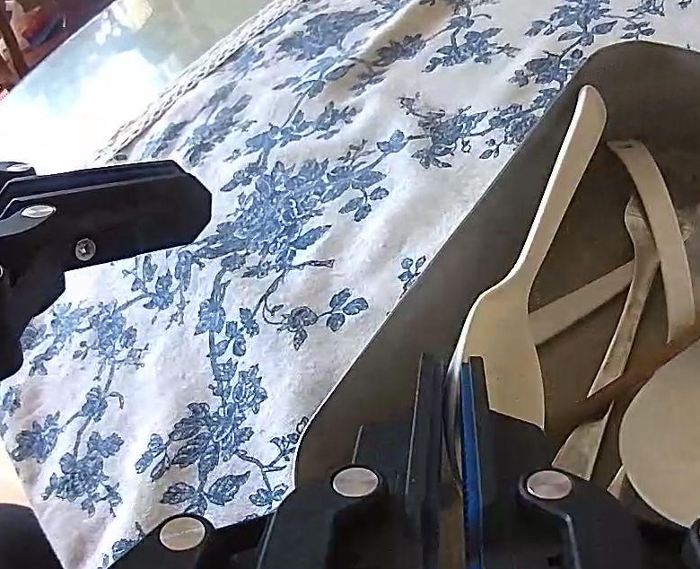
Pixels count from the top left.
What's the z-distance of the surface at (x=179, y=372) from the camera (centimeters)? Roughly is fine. Maybe 24 cm.
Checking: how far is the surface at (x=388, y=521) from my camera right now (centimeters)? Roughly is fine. Roughly 8 cm.
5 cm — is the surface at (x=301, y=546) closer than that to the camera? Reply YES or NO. NO
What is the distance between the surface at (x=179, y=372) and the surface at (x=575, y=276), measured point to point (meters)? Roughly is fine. Approximately 0.17 m.
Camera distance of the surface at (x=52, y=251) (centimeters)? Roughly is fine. Somewhere near 10 cm.
